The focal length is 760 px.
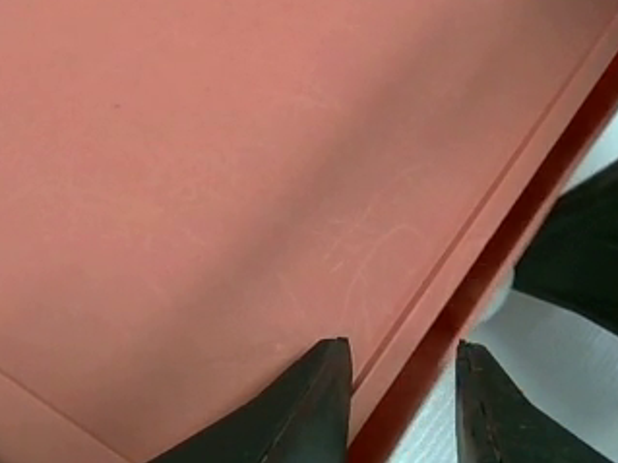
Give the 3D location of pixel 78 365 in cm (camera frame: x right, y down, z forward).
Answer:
(-3.9, 2.3, 13.6)

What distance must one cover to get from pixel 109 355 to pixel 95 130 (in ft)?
0.13

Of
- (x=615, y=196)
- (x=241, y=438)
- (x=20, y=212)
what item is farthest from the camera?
(x=615, y=196)

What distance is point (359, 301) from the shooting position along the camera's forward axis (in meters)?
0.15

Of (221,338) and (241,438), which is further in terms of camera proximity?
(221,338)

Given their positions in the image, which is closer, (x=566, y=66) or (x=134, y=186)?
(x=134, y=186)

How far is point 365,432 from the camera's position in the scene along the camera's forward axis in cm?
14.7

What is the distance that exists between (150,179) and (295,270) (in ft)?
0.10

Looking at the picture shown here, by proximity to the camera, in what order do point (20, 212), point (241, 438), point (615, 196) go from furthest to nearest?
point (615, 196) > point (20, 212) > point (241, 438)

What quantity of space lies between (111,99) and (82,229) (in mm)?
25

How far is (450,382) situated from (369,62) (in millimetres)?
108

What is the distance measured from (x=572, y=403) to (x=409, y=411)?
0.10 m

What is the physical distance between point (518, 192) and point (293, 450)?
9.0cm

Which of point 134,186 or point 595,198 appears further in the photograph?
point 595,198

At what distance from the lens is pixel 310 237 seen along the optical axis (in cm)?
15.0

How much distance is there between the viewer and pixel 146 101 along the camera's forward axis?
150mm

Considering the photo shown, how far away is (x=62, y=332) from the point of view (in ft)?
0.45

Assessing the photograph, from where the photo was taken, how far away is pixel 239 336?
14.3 centimetres

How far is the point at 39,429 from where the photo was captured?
5.19 inches

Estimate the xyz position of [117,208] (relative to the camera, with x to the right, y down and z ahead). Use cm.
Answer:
(-3.4, -0.4, 14.4)

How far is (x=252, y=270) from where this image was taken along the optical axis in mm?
147

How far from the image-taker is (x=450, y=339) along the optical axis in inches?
6.11

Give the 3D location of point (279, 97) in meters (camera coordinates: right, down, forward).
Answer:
(-0.005, -0.026, 0.155)
